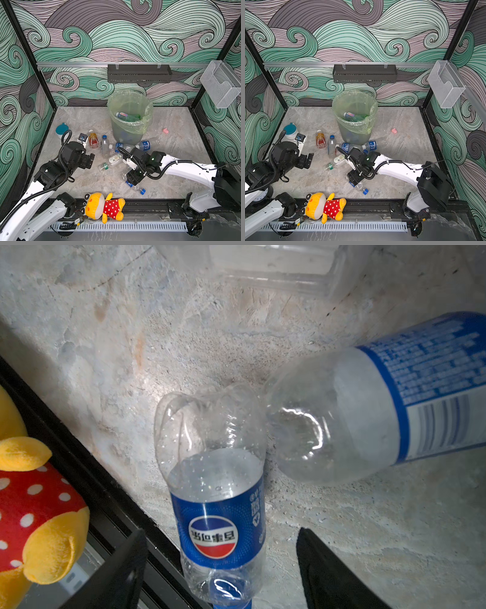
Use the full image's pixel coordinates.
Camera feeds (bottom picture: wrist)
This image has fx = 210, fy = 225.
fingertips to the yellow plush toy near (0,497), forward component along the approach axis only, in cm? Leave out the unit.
4.4
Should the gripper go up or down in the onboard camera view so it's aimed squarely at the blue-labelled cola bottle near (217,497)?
up
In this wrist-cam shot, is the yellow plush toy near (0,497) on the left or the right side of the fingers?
left
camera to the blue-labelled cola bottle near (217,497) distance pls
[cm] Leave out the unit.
9.9
